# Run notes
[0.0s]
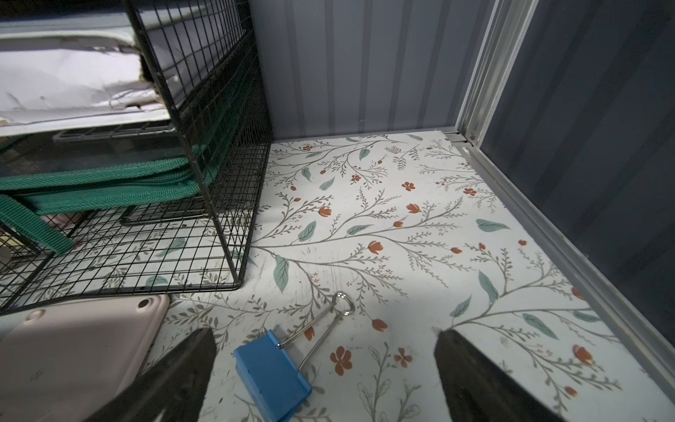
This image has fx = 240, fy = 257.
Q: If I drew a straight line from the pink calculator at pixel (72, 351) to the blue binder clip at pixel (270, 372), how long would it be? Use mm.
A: 153
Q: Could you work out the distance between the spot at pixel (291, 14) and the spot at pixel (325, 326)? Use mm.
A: 377
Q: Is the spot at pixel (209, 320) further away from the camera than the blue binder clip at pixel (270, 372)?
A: Yep
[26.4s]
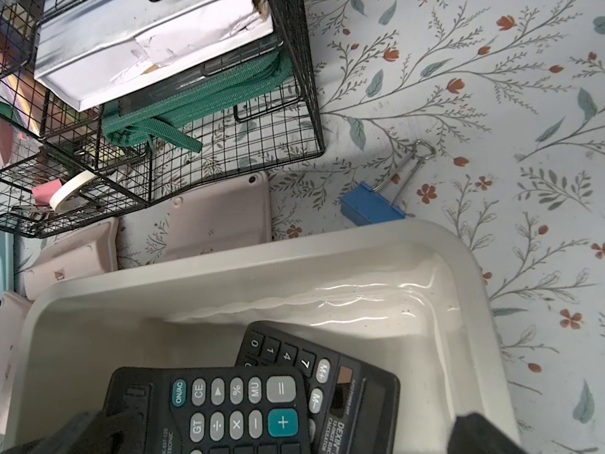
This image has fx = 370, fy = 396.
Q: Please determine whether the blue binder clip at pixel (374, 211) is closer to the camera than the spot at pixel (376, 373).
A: Nope
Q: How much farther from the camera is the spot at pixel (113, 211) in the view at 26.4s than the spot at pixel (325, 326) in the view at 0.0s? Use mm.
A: 250
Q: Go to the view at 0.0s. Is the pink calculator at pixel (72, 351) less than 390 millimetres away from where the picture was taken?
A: Yep
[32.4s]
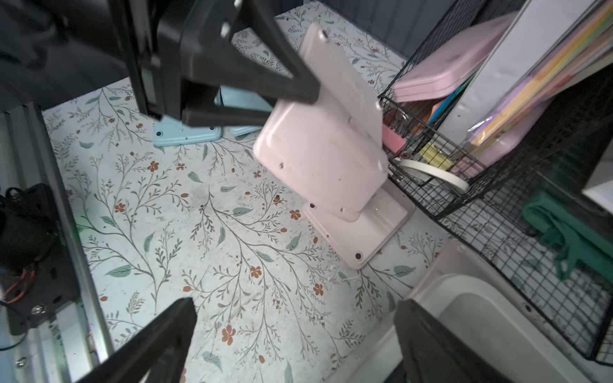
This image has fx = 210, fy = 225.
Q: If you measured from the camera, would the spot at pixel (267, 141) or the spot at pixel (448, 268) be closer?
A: spot at pixel (267, 141)
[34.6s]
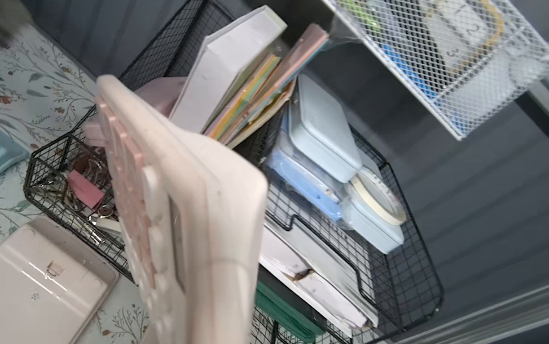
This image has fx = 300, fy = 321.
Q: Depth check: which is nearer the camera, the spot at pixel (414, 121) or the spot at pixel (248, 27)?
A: spot at pixel (248, 27)
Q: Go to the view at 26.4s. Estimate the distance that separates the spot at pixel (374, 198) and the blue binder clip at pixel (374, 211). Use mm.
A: 14
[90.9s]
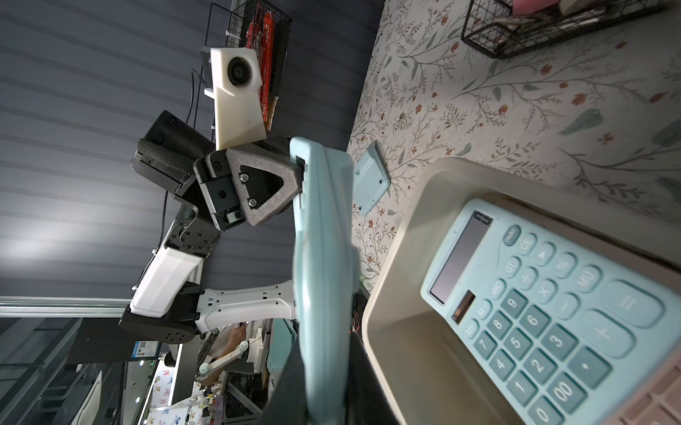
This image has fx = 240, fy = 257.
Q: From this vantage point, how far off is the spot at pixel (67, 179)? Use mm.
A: 601
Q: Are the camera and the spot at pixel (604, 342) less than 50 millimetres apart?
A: Nope
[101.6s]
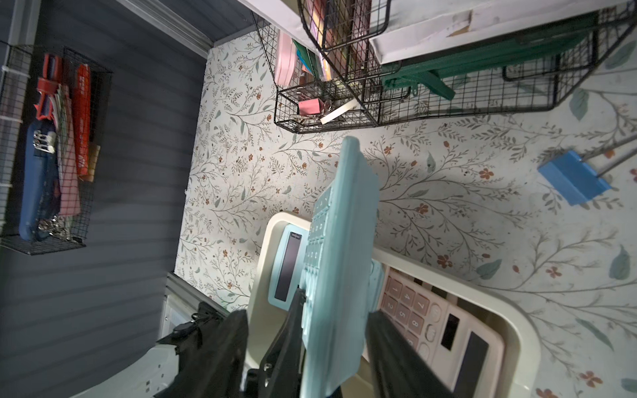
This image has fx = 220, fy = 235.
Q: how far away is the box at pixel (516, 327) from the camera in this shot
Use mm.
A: 173
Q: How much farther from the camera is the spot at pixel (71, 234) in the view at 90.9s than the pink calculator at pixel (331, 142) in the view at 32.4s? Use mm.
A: 475
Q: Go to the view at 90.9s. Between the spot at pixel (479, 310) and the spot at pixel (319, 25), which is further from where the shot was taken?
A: spot at pixel (319, 25)
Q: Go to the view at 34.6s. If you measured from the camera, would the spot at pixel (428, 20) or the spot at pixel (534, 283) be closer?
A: spot at pixel (428, 20)
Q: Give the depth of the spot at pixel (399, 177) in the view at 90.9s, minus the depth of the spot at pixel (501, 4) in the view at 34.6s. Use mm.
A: 132
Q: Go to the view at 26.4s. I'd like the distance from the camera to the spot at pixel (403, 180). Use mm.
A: 351
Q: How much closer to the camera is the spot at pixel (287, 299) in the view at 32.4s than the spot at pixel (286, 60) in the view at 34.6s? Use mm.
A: 67
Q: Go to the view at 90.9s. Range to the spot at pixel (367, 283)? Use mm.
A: 544
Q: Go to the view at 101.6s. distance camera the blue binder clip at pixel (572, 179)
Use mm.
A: 249
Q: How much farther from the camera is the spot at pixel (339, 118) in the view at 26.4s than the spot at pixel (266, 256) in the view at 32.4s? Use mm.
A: 81
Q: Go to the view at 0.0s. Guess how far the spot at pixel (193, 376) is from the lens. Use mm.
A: 82
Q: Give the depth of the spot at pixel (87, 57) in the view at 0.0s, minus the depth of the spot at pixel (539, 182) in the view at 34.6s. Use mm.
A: -435
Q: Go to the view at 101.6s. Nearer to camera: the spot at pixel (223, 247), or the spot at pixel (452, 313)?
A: spot at pixel (452, 313)
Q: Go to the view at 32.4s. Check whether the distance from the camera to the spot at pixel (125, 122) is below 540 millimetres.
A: Yep
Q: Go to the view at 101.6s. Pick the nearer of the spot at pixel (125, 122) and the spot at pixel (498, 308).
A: spot at pixel (498, 308)
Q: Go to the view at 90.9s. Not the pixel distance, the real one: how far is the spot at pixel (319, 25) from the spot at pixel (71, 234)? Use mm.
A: 860
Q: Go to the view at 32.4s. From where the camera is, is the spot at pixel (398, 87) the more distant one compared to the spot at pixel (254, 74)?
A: Yep
